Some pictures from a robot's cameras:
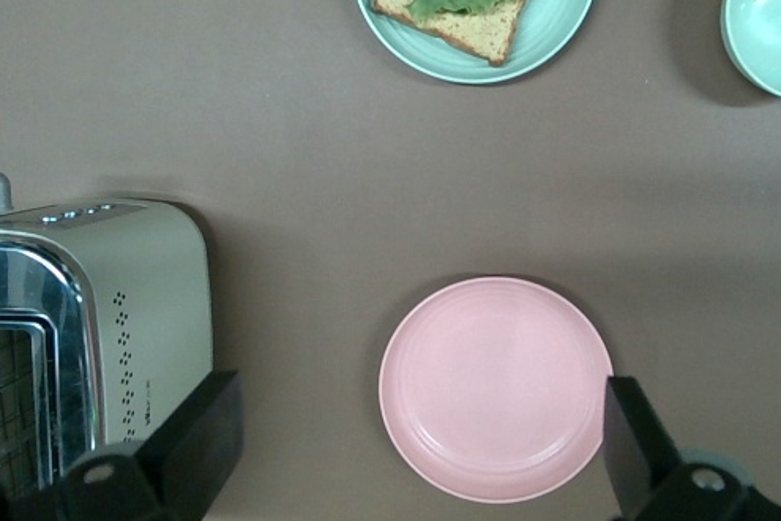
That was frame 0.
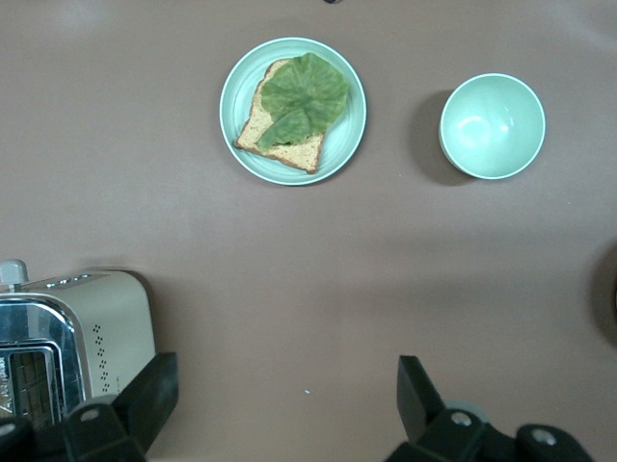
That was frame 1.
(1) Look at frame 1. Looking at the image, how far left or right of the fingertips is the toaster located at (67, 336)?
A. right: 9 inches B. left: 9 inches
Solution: B.
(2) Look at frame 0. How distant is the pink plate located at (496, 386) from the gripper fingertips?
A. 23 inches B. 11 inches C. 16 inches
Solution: C.
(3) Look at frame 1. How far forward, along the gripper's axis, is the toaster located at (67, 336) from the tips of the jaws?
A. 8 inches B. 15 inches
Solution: A.
